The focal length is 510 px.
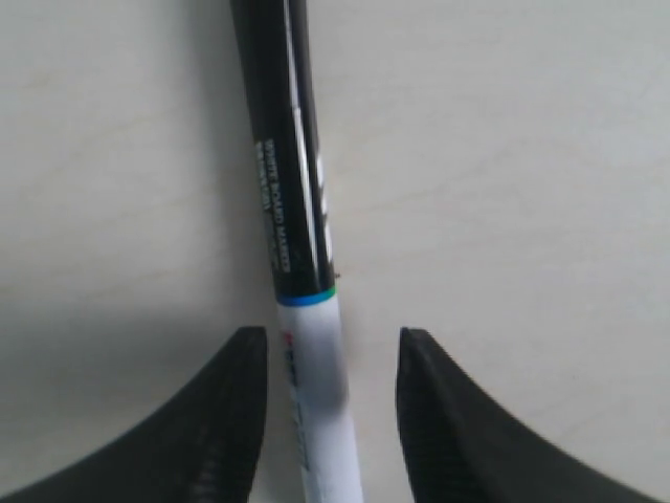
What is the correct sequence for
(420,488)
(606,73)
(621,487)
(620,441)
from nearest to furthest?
(621,487), (420,488), (606,73), (620,441)

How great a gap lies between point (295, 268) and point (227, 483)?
0.042 m

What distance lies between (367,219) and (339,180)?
12 millimetres

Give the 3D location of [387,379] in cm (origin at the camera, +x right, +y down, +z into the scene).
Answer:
(1.5, 4.0, 13.7)

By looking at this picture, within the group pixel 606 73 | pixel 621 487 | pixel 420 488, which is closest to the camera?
pixel 621 487

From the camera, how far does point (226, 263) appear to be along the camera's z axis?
0.128 m

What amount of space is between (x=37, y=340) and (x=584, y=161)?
0.142 meters

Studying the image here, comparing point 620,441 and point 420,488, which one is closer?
point 420,488

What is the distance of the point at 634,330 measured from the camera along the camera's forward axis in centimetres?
13.6

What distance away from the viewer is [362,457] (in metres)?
0.143

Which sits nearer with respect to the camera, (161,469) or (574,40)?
(161,469)

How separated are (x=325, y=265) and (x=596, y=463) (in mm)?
102

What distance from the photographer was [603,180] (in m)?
0.125

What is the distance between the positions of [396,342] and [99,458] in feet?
0.268

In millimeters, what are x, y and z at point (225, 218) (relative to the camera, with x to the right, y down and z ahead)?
(-26, -2, 125)

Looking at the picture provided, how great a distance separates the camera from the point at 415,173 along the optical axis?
123 mm

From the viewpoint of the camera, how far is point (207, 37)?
114mm

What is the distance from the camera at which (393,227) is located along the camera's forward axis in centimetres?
12.6

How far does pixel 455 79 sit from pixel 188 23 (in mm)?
61

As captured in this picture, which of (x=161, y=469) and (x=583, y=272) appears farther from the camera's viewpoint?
(x=583, y=272)

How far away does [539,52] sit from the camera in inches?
4.62

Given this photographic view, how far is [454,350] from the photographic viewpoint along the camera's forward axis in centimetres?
13.6

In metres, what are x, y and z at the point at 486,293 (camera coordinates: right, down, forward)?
(0.039, 0.017, 0.132)
